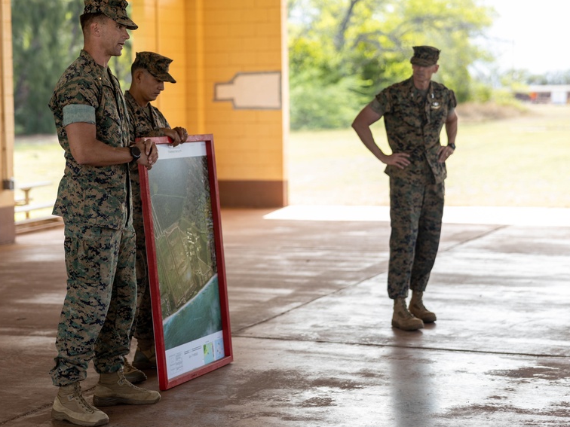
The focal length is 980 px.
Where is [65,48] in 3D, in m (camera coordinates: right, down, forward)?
(-6.30, -4.73, 28.16)

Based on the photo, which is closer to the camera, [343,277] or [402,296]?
[402,296]

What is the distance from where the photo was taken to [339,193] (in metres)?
21.0

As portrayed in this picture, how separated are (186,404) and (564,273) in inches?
185

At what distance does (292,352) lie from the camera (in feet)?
18.7

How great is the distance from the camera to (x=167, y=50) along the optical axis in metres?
14.0

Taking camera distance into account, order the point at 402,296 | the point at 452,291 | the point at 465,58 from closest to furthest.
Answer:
the point at 402,296 → the point at 452,291 → the point at 465,58

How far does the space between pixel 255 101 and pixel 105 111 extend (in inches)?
392

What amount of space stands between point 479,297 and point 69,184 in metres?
3.92

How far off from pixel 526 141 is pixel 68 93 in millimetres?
19964

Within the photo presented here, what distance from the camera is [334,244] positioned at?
34.3 ft

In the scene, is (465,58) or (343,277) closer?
(343,277)

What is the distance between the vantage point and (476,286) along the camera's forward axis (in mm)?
7800

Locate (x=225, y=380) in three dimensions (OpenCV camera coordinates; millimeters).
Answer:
(-307, 867, 5116)

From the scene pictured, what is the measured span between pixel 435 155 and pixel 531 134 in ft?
57.5

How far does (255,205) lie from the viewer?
47.3 ft

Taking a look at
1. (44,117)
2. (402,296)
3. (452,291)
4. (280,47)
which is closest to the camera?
(402,296)

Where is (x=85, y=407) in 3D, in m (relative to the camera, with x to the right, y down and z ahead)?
(-0.89, 0.87, 4.42)

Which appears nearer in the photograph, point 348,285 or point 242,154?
point 348,285

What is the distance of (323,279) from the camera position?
8.20 m

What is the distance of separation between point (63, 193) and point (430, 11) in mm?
21738

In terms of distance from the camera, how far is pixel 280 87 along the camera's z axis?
46.2 feet

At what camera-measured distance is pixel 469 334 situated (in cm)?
611
